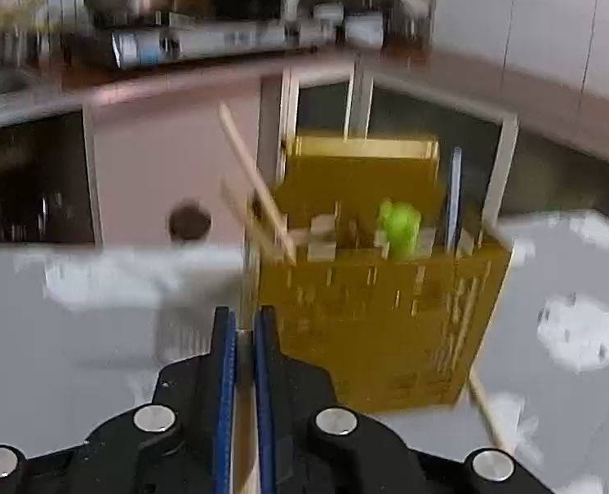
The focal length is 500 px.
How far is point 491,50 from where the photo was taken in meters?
1.754

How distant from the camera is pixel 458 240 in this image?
338mm

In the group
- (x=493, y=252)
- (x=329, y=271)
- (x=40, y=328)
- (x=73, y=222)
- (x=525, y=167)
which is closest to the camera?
(x=329, y=271)

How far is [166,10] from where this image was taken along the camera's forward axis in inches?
45.68

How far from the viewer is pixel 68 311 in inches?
14.56

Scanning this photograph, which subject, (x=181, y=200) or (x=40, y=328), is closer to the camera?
(x=40, y=328)

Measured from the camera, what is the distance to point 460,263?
0.277 m

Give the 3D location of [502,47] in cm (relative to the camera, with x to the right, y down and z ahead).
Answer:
(77.8, -73.7, 172.1)

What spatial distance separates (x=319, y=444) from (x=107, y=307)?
1.140 feet

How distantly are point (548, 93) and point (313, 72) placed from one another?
0.739 metres

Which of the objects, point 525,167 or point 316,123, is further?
point 316,123

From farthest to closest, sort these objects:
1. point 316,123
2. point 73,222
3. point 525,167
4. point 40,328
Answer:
point 316,123
point 525,167
point 73,222
point 40,328

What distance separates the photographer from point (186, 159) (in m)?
1.256

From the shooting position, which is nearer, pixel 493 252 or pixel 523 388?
pixel 493 252

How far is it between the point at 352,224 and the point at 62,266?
25.7 centimetres

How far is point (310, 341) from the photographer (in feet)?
0.932

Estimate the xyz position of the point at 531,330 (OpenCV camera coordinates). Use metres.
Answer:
(0.204, 0.077, 0.416)

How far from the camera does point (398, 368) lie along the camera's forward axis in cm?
31.1

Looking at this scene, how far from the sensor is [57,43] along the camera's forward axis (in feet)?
3.922

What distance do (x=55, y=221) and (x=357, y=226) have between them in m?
1.147

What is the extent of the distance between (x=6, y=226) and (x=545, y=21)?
76.64 inches

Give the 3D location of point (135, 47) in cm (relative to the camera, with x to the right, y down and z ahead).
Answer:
(-37.1, -44.4, 101.7)

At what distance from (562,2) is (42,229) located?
187.3 centimetres
